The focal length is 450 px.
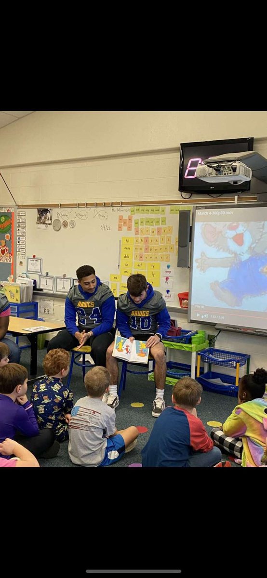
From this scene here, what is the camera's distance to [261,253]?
3.76 metres

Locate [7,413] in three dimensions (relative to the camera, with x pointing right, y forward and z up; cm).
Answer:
(-61, 219, -61)

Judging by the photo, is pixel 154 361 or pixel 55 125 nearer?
pixel 154 361

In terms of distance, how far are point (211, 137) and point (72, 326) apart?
212cm

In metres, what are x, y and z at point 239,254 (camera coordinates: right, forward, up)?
(0.92, 3.88, 0.30)

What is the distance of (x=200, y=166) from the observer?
328 cm

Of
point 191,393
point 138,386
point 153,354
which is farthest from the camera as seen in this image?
point 138,386

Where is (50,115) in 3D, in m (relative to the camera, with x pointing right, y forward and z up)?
(-0.98, 5.31, 2.05)

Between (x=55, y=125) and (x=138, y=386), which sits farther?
(x=55, y=125)

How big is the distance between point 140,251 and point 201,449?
2.72m

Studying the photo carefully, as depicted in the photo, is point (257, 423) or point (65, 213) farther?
point (65, 213)

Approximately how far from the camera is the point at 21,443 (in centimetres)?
245

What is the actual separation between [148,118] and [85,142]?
85 cm

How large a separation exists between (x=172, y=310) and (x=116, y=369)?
1.10 m

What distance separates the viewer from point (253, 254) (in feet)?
12.5

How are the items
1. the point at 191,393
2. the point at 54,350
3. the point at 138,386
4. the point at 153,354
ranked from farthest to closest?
the point at 138,386 → the point at 153,354 → the point at 54,350 → the point at 191,393

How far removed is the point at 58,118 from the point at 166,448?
4.32 meters

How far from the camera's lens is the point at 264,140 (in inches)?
151

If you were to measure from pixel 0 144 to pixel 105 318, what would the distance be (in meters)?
3.29

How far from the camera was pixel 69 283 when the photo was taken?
17.5 feet

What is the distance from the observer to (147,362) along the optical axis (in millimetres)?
3441

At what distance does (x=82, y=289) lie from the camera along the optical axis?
388 centimetres

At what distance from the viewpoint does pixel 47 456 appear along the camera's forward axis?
2580mm
